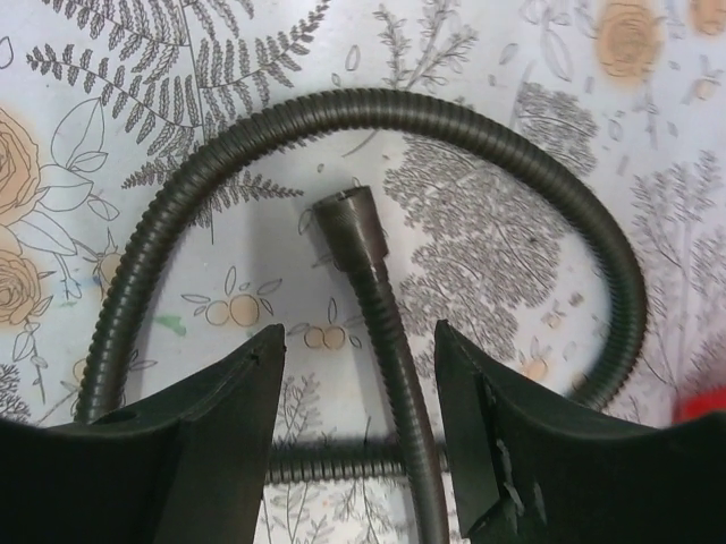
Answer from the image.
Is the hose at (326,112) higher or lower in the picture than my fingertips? Higher.
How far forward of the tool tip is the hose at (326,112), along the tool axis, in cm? 5.6 cm.
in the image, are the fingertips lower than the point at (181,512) No.
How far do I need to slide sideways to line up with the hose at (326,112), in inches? 0.4 in left.
